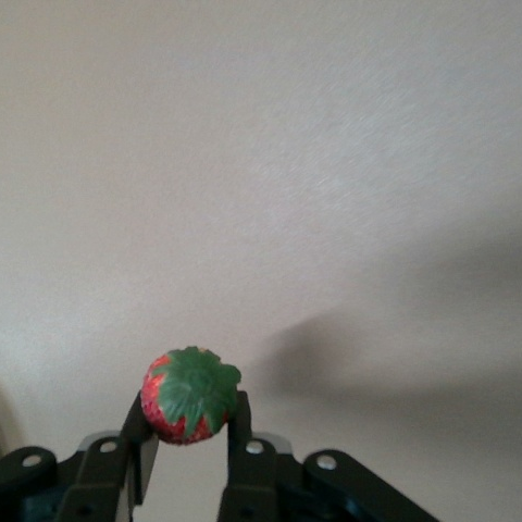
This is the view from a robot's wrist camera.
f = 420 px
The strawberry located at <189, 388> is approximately 3 cm in width.
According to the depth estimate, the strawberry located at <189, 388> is 13 cm from the camera.
